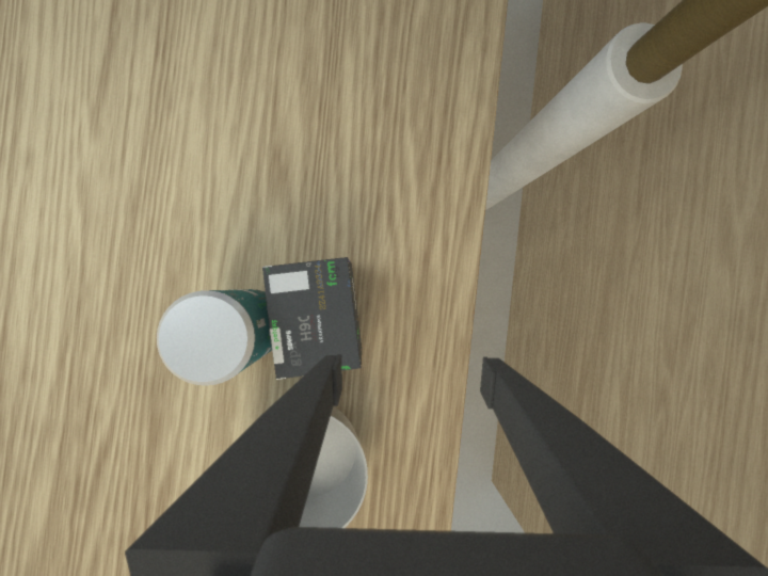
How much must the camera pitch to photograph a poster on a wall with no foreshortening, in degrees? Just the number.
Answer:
87
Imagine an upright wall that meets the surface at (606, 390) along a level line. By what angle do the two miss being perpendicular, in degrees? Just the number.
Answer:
90
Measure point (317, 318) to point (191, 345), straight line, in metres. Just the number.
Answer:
0.096
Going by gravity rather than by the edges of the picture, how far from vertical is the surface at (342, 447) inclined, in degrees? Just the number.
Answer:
90
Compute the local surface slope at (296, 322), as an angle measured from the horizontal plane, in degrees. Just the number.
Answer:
0
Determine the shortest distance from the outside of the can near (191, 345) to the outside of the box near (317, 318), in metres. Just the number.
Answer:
0.006
